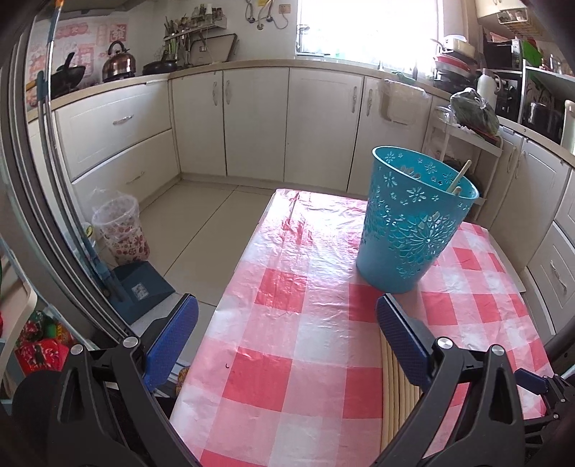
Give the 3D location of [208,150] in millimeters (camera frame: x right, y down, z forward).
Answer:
(-482, -518, 1258)

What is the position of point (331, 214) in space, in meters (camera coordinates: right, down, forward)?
(0.082, -0.035, 0.394)

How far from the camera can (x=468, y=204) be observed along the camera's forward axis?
0.524 ft

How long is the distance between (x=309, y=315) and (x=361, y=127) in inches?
41.06

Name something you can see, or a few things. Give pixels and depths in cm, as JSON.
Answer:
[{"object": "small floral bin", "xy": [120, 230], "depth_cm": 66.9}, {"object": "teal cut-out basket", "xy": [413, 223], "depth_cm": 19.1}, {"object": "blue dustpan", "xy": [142, 287], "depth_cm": 71.5}, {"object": "red-and-white checked table", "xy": [298, 323], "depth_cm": 22.6}]

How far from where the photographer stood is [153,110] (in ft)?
3.17

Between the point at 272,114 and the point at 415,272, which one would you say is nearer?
the point at 415,272

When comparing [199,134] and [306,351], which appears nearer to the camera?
[306,351]

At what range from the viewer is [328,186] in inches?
49.00

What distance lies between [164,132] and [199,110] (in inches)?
10.36

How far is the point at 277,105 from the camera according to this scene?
3.332ft

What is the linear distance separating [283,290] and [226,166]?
3.971 ft

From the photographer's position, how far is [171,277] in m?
0.79

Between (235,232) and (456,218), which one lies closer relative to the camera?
(456,218)

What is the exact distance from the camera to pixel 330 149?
1103 millimetres

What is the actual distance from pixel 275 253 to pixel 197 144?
4.046 feet

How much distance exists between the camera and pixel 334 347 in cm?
20.4

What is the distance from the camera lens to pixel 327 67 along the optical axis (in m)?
0.84
